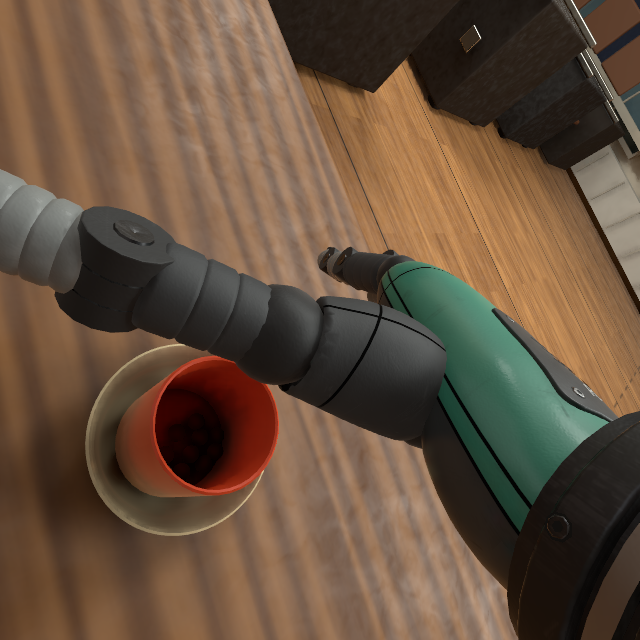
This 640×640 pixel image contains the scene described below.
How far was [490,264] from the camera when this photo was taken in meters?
2.682

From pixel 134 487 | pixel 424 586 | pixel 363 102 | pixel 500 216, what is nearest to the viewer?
pixel 134 487

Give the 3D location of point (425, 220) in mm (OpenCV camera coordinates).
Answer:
(638, -602, 2316)

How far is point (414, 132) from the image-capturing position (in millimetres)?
2675

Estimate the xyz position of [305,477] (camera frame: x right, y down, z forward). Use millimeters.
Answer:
(-15, 163, 396)

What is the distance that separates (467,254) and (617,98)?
4.265 m

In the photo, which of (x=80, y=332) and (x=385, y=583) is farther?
(x=385, y=583)

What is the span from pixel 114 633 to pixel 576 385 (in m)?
0.335

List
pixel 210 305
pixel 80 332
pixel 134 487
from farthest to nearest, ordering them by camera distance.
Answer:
pixel 80 332 > pixel 134 487 > pixel 210 305

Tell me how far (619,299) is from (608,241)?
3.357ft

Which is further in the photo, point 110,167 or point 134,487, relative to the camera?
point 110,167

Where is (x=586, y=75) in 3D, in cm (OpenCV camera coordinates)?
(231.2, -212.1, 332.3)

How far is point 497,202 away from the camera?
10.572 feet

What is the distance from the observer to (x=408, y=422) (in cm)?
8.8

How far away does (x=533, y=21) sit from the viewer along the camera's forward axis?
96.15 inches

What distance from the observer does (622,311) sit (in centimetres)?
459.0

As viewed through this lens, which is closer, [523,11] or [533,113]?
[523,11]

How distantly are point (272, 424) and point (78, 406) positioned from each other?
0.504 ft

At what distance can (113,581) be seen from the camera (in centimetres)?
27.3

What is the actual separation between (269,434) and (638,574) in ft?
0.823

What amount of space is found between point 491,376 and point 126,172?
16.62 inches

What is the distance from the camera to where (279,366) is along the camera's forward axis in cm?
7.8

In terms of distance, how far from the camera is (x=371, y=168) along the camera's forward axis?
2.139m
